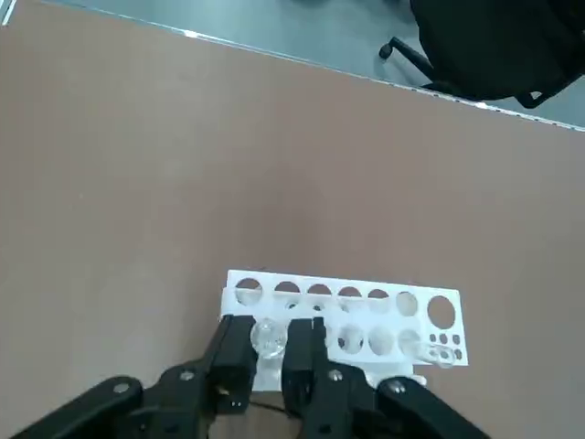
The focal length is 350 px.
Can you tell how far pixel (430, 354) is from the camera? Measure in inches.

12.2in.

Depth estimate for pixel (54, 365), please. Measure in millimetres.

320mm.

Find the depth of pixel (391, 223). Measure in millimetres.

458mm.

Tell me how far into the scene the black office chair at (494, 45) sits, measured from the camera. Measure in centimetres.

113.0cm.

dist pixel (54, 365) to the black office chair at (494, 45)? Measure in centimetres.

137.6cm.

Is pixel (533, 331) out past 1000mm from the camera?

Nope.

